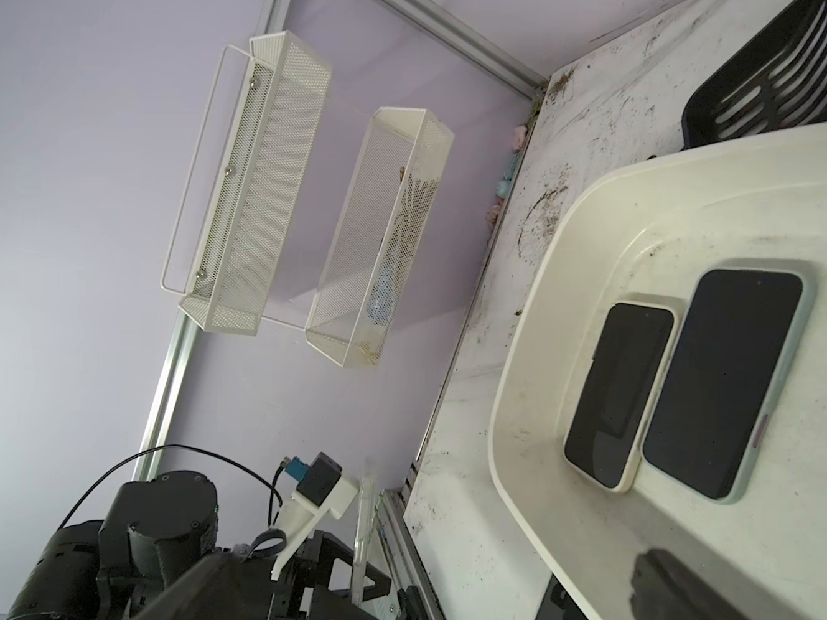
**How far does the arm still need to advance before the fingertips are even with the larger phone seen at (726, 384) (meters)?**
0.187

**How far does the arm still need to advance before the fingertips are even with the smaller phone seen at (617, 396) (meters)?**
0.248

**The larger phone seen at (726, 384), relative to the gripper: left side or right side?**
right

